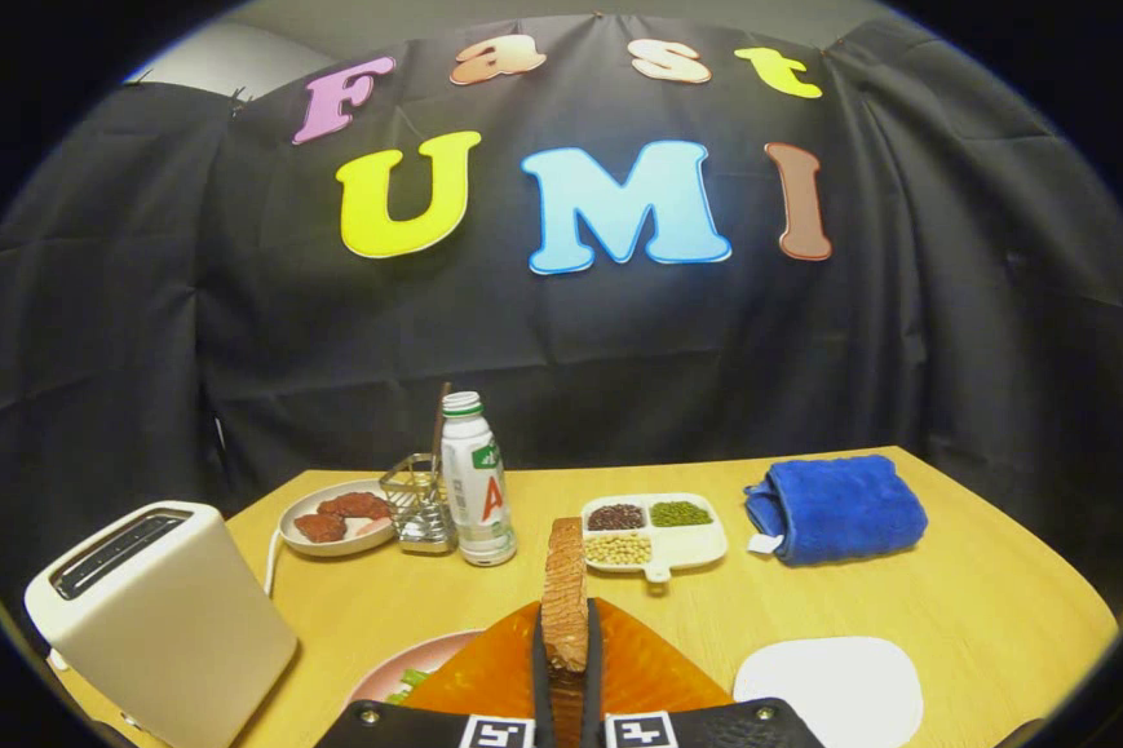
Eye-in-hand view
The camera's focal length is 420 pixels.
Of two statements, 'the white tray at [830, 695] is left of the centre' and 'the white tray at [830, 695] is right of the centre', which is true, the second or the first? Answer: the second
Is there more horizontal room between the white tray at [830, 695] and the left edge of the photo than between it and the right edge? Answer: yes
